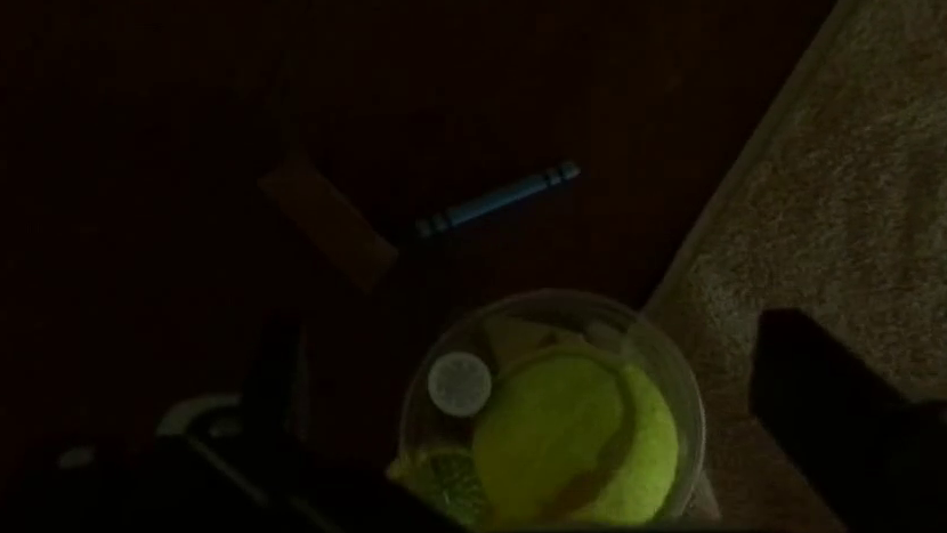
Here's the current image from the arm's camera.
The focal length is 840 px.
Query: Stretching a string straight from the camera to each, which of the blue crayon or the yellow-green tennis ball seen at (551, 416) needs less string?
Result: the yellow-green tennis ball
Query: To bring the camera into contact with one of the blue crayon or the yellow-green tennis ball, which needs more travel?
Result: the blue crayon
